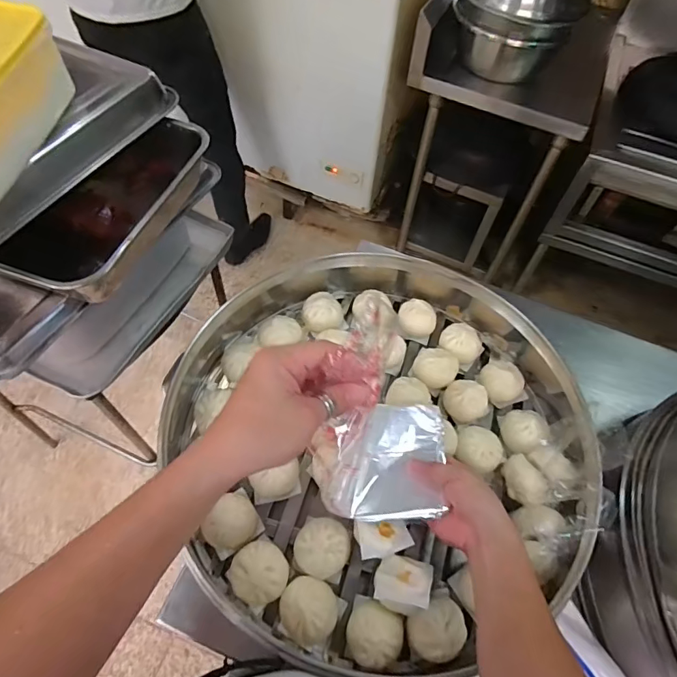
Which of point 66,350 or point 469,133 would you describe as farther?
point 469,133

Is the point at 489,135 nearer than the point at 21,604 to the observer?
No

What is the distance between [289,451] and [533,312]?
751 millimetres

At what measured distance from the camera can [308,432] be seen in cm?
33.4

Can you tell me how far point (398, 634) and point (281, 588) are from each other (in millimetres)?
142

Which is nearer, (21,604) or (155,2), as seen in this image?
(21,604)

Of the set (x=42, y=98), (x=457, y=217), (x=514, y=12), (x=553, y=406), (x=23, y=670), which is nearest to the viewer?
(x=23, y=670)

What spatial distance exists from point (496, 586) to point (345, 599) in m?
0.196

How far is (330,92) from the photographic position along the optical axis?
162.7cm

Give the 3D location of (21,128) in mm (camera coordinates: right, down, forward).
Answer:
(-373, -248, 547)

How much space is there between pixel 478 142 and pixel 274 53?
77.6cm

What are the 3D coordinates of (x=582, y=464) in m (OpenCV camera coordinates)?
(0.321, 0.165, 0.587)

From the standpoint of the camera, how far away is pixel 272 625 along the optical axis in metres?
0.536

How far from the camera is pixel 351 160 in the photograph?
70.90 inches

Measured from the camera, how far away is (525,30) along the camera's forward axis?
123.0cm

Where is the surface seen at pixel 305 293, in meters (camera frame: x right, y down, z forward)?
(-0.056, -0.078, 0.785)

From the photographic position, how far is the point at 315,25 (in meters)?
1.452

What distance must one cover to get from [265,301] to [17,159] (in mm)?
377

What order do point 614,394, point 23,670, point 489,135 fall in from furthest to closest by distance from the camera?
point 489,135, point 614,394, point 23,670

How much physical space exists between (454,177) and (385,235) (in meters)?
0.518

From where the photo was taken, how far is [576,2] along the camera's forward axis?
1.180m

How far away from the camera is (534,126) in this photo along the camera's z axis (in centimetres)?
137.9

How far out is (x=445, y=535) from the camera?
0.533 meters
